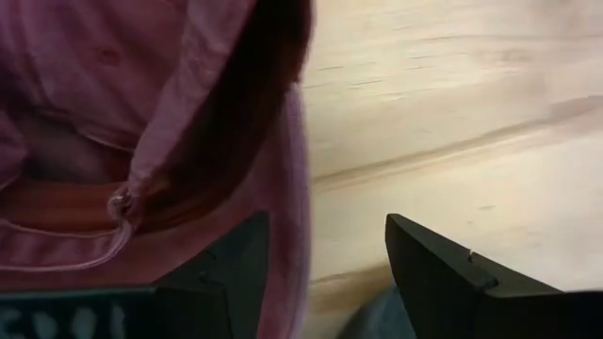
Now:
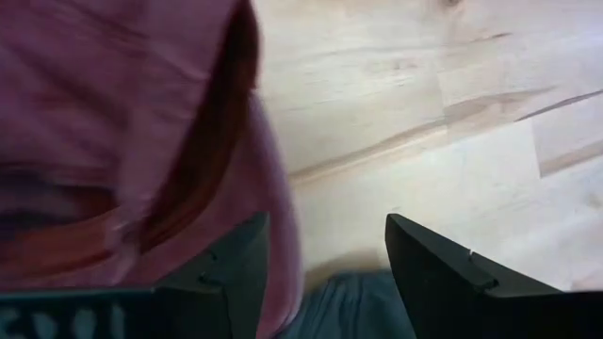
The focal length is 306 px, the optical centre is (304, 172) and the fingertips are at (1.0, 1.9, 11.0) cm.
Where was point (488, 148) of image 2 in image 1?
[590, 153]
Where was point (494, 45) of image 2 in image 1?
out of view
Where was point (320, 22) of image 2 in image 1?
[437, 3]
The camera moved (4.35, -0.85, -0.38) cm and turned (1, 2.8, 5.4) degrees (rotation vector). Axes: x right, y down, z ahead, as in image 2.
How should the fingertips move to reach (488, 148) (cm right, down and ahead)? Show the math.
Match in image 1: (590, 153)
Lens distortion: small
Corrected for the turn = (590, 153) rotated by (-1, -2.8, -5.4) degrees = (560, 134)
Shift in x = 560 - 488 = 72 px
Pixels from centre = 560 - 304 = 256 px
Depth = (focal length × move right - pixels from centre × move ahead) / shift = (306 × 4.35 - 256 × (-0.38)) / 72 = (1331.1 - (-97.28)) / 72 = 1428.38 / 72 = 19.8 cm
Right of the camera = (x - centre x) × depth / focal length = (488 - 304) × 19.8 / 306 = 11.9 cm
Down from the camera = (y - centre y) × depth / focal length = (148 - 172) × 19.8 / 306 = -1.6 cm
From the fingertips = (right, down, depth) - fingertips = (11.9, -1.6, 19.8) - (1.0, 1.9, 11.0) = (10.9, -3.5, 8.8) cm
Would the fingertips close on that exact spot? no
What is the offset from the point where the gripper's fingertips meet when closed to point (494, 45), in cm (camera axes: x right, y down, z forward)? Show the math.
Match in image 1: out of view, so can't triangulate
Depth by eye ≈ 18.9 cm
Right of the camera ≈ 11.9 cm
Down from the camera ≈ -7.9 cm
From the fingertips = (right, down, depth) - fingertips = (11.9, -7.9, 18.9) - (1.0, 1.9, 11.0) = (10.9, -9.8, 7.9) cm
Would the fingertips close on that exact spot? no
